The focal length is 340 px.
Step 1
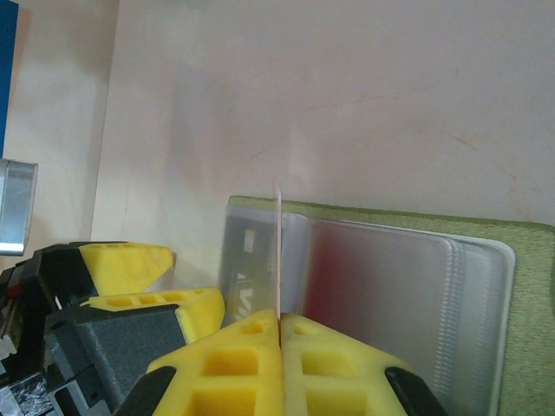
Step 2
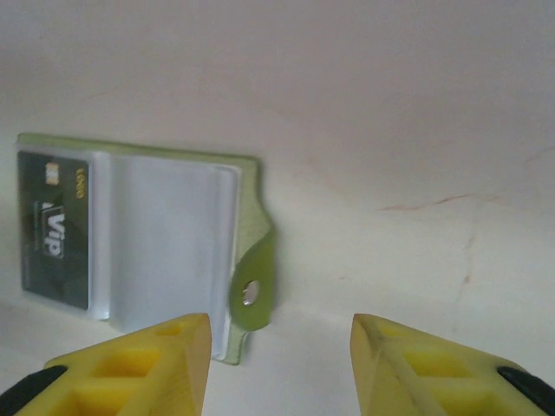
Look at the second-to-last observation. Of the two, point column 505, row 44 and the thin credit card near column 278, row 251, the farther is the thin credit card near column 278, row 251.
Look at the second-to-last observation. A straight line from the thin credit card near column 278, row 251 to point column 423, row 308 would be 6.0 cm long.
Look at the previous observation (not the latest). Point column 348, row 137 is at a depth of 13.5 cm.
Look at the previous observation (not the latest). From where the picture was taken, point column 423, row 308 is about 9.7 cm away.
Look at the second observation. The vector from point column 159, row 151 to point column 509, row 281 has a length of 17.0 cm.
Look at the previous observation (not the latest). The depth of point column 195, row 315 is 15.0 cm.
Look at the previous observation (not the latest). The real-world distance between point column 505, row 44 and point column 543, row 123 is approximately 2.5 cm.
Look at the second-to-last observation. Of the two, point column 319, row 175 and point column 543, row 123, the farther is point column 319, row 175.
